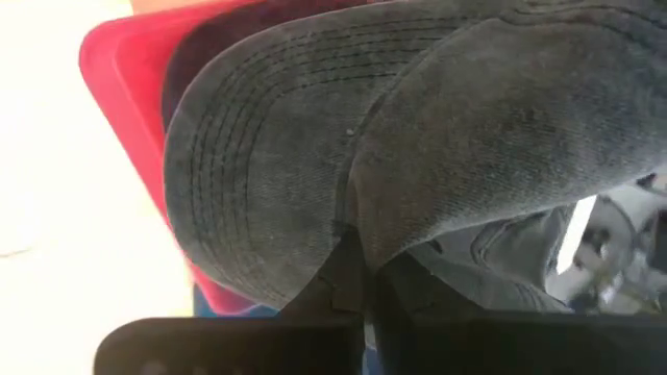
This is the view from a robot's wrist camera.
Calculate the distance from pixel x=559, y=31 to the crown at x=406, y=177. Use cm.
5.9 centimeters
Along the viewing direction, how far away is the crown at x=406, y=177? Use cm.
9.1 centimeters
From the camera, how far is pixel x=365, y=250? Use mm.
88 millimeters
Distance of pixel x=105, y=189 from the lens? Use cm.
22.8 centimeters
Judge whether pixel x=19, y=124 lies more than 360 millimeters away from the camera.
No
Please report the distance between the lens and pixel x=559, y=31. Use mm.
92 millimeters
